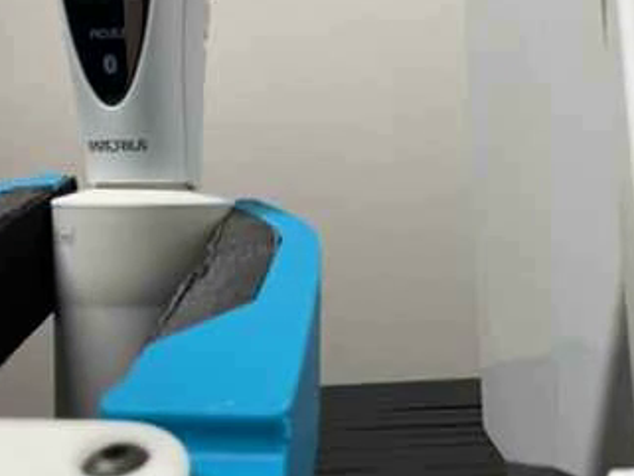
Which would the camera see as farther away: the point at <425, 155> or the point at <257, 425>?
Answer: The point at <425, 155>, by depth.
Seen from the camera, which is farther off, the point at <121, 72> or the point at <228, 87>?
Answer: The point at <228, 87> is deeper.
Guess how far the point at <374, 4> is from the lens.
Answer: I'd estimate 0.85 m.
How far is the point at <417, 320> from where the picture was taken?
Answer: I'd estimate 0.89 m.
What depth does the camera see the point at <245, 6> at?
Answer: Its depth is about 0.88 m.
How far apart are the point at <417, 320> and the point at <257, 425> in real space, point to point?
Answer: roughly 0.83 m
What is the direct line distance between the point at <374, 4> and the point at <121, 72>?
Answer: My estimate is 0.76 m.
